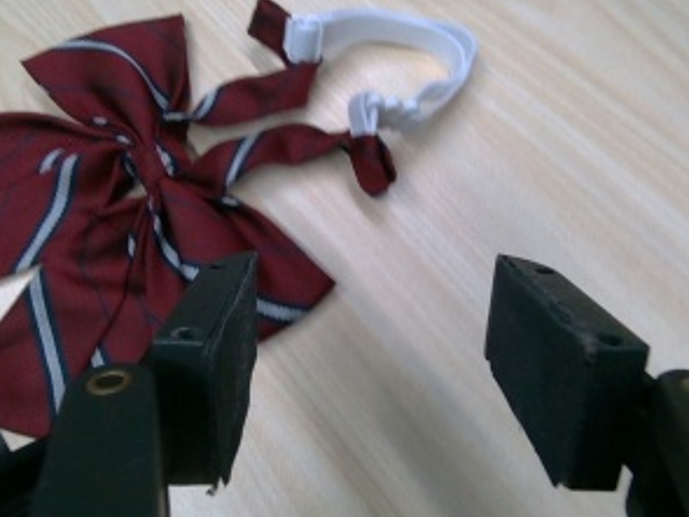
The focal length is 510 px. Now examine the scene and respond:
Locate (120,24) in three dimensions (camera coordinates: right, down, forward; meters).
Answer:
(-0.083, -0.086, 0.182)

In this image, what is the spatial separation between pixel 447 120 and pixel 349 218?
1.93 inches

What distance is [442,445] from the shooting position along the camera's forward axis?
147 millimetres

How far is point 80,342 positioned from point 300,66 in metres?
0.11

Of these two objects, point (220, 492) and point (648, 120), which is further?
point (648, 120)

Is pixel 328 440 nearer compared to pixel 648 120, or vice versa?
pixel 328 440

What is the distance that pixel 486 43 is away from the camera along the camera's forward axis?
184 millimetres

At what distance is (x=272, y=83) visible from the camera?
166 millimetres

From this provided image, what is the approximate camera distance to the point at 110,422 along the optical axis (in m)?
0.06

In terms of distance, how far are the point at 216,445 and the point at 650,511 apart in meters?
0.06

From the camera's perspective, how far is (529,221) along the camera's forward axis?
6.47 inches

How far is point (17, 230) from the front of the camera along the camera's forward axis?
0.16m

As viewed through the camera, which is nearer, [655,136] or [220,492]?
[220,492]

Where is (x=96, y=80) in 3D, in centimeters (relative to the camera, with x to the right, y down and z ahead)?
(-8.4, -6.0, 16.8)

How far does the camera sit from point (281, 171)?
0.17 m

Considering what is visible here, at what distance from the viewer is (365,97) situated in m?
0.16

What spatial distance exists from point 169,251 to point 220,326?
3.49 inches

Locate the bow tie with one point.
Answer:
(99, 223)
